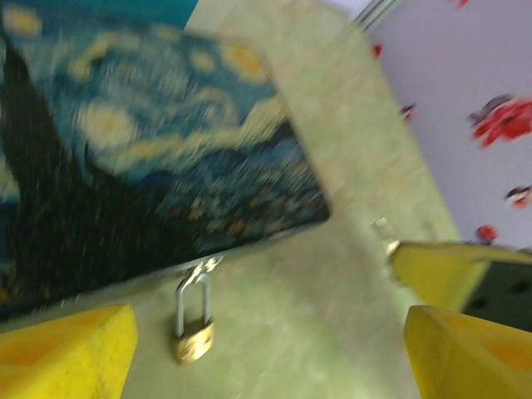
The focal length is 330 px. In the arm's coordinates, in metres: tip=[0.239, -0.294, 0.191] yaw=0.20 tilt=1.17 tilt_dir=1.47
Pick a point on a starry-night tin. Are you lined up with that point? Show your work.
Starry-night tin: at (150, 166)
Going straight down, the gripper lands at: (162, 339)
Error right in the picture ≈ -0.026 m
Error up in the picture ≈ 0.092 m
Picture right, in the arm's axes = (cos(yaw), sin(yaw)) = (cos(0.20), sin(0.20)) = (0.980, 0.199)
Picture up, in the arm's axes = (-sin(yaw), cos(yaw)) = (-0.199, 0.980)
Move = error right * picture right + error up * picture up = -0.026 * (0.980, 0.199) + 0.092 * (-0.199, 0.980) = (-0.044, 0.085) m
Target = tip + move = (0.239, -0.294) + (-0.044, 0.085) = (0.195, -0.209) m
Distance to move = sqrt((-0.044)^2 + 0.085^2) = 0.096 m
Lined up (within 0.02 m)? 0.096 >= 0.02, so no
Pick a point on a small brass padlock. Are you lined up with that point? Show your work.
Small brass padlock: at (193, 337)
Going straight down, the gripper lands at: (162, 339)
Error right in the picture ≈ 0.041 m
Error up in the picture ≈ 0.014 m
Picture right, in the arm's axes = (cos(yaw), sin(yaw)) = (cos(0.20), sin(0.20)) = (0.980, 0.199)
Picture up, in the arm's axes = (-sin(yaw), cos(yaw)) = (-0.199, 0.980)
Move = error right * picture right + error up * picture up = 0.041 * (0.980, 0.199) + 0.014 * (-0.199, 0.980) = (0.037, 0.022) m
Target = tip + move = (0.239, -0.294) + (0.037, 0.022) = (0.276, -0.272) m
Distance to move = sqrt(0.037^2 + 0.022^2) = 0.043 m
Lined up (within 0.02 m)? 0.043 >= 0.02, so no
